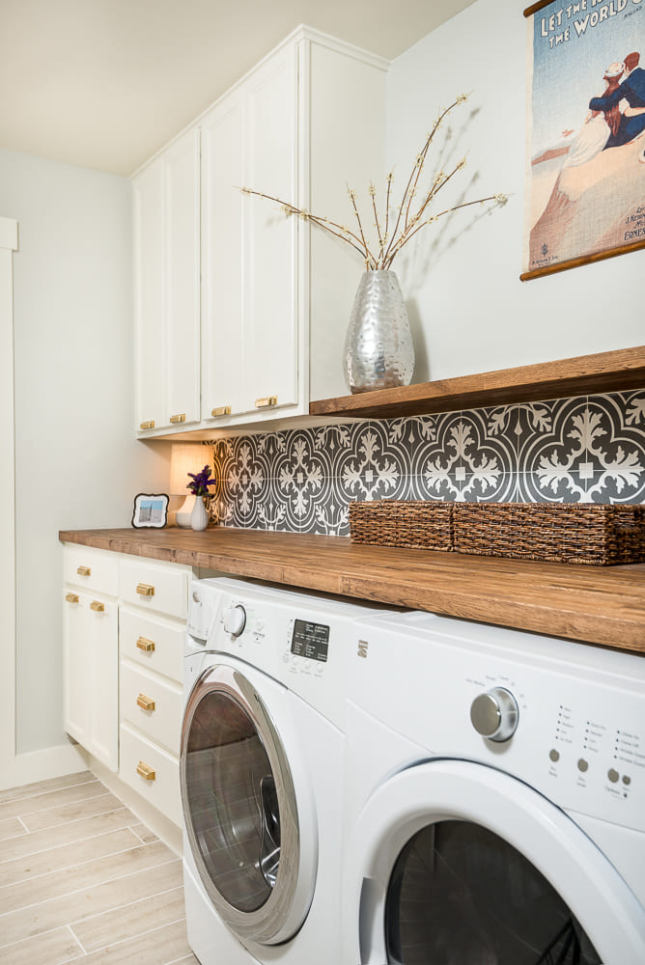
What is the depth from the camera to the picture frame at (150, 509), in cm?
293.9
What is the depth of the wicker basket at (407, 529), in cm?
184.2
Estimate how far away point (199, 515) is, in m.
2.838
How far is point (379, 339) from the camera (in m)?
1.924
